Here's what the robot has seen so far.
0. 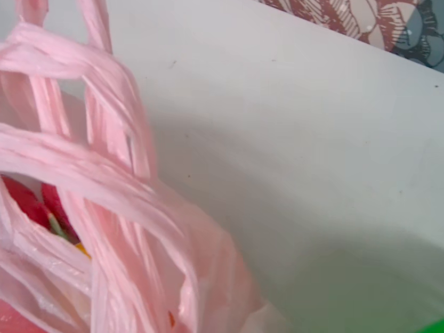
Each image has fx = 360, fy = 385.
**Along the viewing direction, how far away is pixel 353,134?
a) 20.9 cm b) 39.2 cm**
b

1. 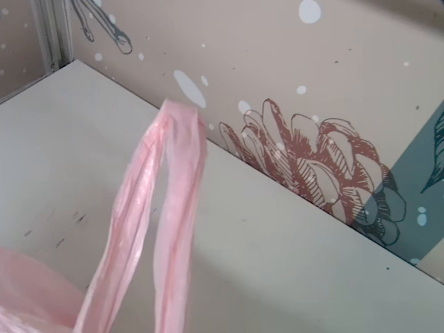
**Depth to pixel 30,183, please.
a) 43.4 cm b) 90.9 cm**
a

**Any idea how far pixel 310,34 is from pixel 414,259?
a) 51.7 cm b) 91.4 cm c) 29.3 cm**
c

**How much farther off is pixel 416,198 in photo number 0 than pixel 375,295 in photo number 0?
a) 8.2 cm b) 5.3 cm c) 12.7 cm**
b

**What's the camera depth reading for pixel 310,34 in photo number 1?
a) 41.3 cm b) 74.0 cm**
a

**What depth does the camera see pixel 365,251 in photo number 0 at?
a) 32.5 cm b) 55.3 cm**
a

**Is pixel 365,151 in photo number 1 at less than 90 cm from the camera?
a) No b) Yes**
b

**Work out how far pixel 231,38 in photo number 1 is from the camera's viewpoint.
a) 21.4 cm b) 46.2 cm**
b

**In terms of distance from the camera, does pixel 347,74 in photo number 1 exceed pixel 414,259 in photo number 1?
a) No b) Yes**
a

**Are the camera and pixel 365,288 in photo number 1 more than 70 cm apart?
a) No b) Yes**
a

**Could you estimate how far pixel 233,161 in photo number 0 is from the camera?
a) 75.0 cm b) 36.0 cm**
b

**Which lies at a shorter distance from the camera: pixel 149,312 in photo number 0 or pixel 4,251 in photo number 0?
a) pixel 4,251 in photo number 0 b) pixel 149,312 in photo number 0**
b

